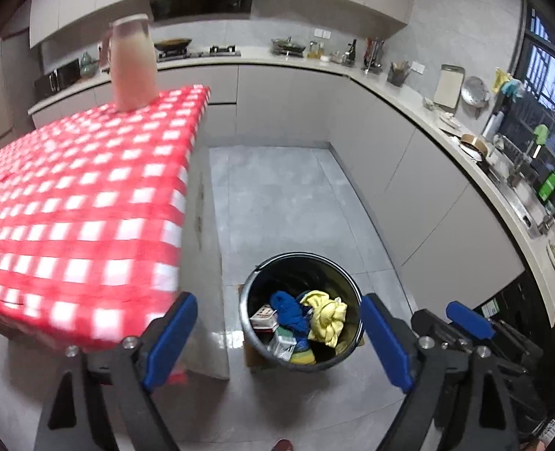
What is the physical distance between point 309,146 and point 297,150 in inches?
5.43

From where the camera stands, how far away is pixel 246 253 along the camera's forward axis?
1287 mm

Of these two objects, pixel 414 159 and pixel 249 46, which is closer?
pixel 414 159

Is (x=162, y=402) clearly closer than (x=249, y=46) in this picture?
Yes

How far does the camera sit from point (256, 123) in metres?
1.81

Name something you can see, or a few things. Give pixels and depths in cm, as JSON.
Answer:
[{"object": "blue cloth", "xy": [287, 310], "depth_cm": 52.1}, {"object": "bin", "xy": [259, 278], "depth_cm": 49.3}]

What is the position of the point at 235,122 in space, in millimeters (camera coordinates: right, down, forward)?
(-355, -878, 1770)

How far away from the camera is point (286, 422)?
724mm

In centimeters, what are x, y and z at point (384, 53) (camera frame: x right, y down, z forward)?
(109.1, -177.0, 163.3)

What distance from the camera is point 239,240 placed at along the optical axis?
1335mm

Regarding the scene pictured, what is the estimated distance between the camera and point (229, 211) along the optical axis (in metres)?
1.47

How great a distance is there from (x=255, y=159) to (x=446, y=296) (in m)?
1.69

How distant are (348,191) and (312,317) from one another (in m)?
1.42

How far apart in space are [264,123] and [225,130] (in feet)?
1.11

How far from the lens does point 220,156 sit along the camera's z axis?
1.84m

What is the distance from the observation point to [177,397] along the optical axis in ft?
2.39

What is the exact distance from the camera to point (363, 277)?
4.176 ft

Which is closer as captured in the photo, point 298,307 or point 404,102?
point 298,307
